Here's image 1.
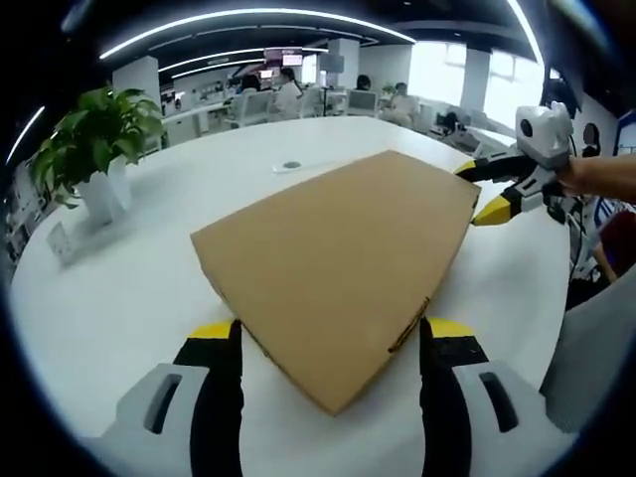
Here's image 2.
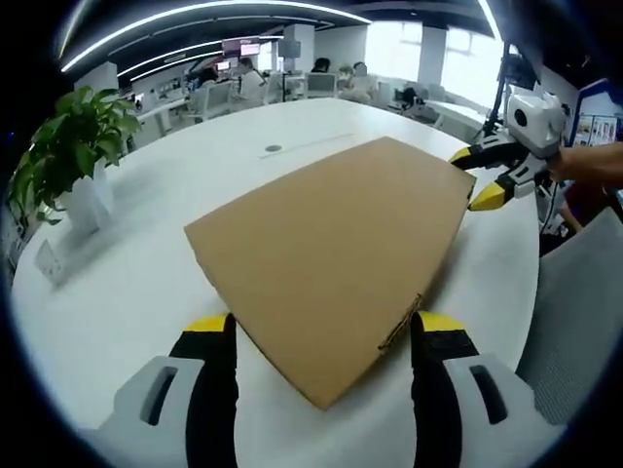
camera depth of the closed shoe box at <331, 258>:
11.6 centimeters
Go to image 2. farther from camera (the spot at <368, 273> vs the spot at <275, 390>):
The spot at <275, 390>
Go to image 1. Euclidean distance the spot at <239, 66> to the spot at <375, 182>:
673.3 centimeters
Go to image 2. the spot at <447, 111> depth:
161.4 centimeters
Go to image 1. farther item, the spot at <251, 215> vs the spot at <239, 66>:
The spot at <239, 66>
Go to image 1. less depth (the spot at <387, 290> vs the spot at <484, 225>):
The spot at <387, 290>
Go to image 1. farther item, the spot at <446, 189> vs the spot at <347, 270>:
The spot at <446, 189>
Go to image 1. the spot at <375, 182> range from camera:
20.3 centimeters
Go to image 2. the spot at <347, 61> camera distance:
436.1 centimeters
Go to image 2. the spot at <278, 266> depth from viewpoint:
11.1 centimeters
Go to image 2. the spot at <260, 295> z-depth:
9.8 centimeters
